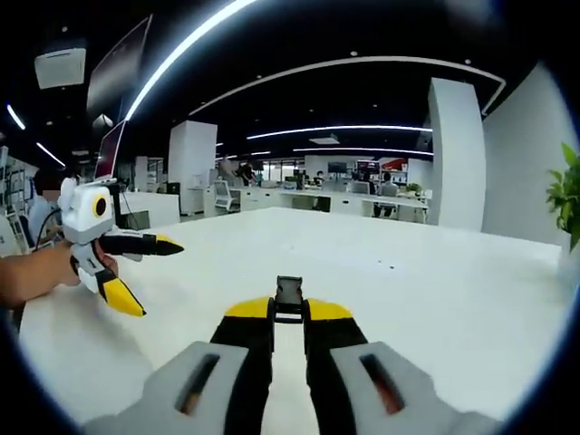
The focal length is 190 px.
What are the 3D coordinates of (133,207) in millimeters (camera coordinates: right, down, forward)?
(-1612, -92, 1508)

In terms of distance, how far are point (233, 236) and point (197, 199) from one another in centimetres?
439.7

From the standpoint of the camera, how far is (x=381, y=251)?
0.41 m

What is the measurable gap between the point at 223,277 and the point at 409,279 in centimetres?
31.9

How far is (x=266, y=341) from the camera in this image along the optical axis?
0.07m

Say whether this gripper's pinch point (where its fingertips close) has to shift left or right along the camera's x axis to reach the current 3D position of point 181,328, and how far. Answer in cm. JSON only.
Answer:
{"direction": "left", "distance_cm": 13.1}

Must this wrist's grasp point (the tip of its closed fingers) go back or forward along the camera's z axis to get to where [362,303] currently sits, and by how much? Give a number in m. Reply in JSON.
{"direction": "forward", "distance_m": 0.099}

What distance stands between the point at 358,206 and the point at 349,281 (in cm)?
186.9

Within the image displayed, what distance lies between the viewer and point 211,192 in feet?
11.86

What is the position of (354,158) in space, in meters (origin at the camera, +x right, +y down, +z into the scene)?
(1.663, -1.475, 4.453)

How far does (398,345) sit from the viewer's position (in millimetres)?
140

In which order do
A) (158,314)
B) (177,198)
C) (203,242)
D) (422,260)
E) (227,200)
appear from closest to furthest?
(158,314)
(422,260)
(203,242)
(177,198)
(227,200)

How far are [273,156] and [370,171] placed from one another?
242.6 centimetres

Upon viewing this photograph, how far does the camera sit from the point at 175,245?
0.25 metres

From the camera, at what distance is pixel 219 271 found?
31.2 centimetres

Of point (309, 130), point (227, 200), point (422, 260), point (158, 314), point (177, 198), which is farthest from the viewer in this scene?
point (309, 130)

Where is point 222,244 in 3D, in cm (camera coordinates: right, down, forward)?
(-16.4, 6.8, 45.3)

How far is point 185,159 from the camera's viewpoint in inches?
160.14

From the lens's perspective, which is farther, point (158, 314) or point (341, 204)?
point (341, 204)

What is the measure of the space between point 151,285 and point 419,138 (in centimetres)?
561.9

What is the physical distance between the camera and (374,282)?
0.28 meters

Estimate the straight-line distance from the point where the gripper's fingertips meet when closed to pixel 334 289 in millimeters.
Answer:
159

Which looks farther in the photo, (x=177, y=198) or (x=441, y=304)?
(x=177, y=198)

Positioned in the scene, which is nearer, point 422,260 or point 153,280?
point 153,280

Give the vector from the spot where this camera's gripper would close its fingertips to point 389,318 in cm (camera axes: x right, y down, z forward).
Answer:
(11.2, 7.0, 5.9)

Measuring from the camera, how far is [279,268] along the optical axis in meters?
0.34

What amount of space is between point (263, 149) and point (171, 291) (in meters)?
5.02
